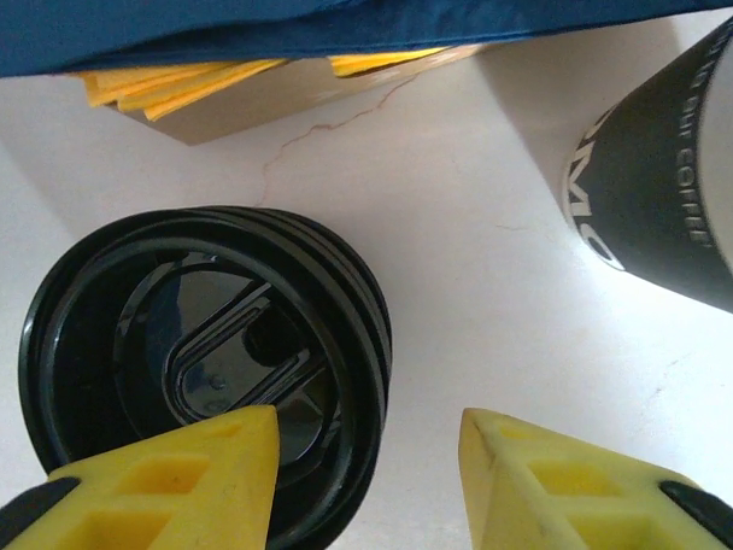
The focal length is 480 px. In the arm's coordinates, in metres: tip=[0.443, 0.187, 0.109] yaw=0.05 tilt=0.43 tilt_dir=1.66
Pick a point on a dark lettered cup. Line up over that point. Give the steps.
Dark lettered cup: pixel (668, 188)
Spot straight below the gripper: (371, 411)
Gap right in the picture ≈ 0.065 m
Gap up in the picture ≈ 0.049 m
Picture right, in the arm's axes = (cos(yaw), sin(yaw)) = (cos(0.05), sin(0.05)) = (0.999, 0.050)
Picture up, in the arm's axes = (-sin(yaw), cos(yaw)) = (-0.050, 0.999)
Move = gap right · picture right + gap up · picture up = 0.065 · (0.999, 0.050) + 0.049 · (-0.050, 0.999) = (0.062, 0.052) m
Target = tip + move = (0.443, 0.187) + (0.062, 0.052) = (0.505, 0.239) m
Length of the move = √(0.062² + 0.052²) = 0.081 m
Lined up already (within 0.02 m)? 0.081 ≥ 0.02, so no
